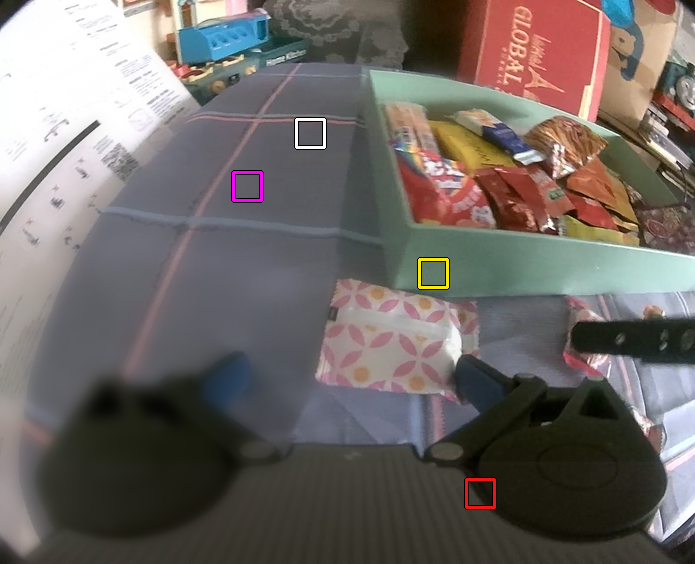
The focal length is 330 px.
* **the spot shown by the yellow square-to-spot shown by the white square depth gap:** 5 inches
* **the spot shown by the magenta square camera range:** 9 inches
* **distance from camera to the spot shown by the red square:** 2 inches
